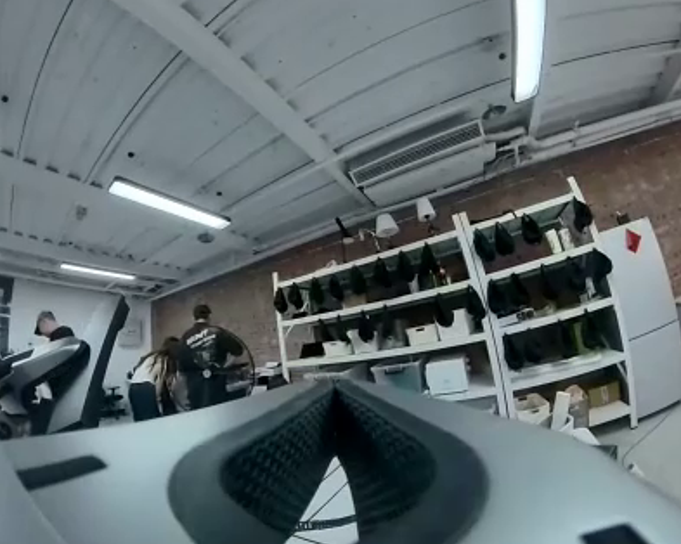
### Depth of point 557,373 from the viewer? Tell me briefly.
Along the camera's viewing axis, point 557,373 is 166 centimetres out.

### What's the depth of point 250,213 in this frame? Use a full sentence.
The distance from the camera to point 250,213 comes out to 348 centimetres.

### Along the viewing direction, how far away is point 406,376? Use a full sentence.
From the viewpoint of this photo, point 406,376 is 226 centimetres away.

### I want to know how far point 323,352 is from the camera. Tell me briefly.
Measured from the camera, point 323,352 is 294 centimetres away.

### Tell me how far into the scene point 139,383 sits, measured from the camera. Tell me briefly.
The camera is separated from point 139,383 by 223 centimetres.

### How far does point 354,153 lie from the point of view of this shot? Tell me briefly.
The distance between the lens and point 354,153 is 259 centimetres.

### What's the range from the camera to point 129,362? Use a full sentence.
Seen from the camera, point 129,362 lies at a depth of 517 centimetres.

